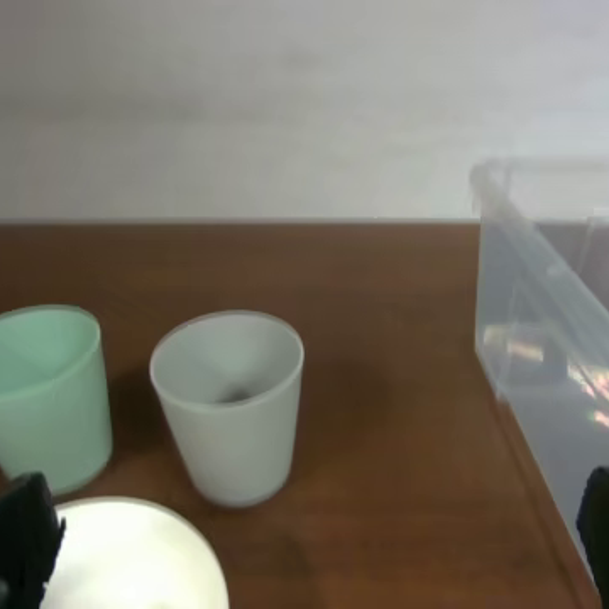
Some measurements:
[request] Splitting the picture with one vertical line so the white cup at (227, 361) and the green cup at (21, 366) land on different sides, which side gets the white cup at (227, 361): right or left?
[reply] right
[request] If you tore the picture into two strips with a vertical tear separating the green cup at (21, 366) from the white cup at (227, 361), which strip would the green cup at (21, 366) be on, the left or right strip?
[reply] left
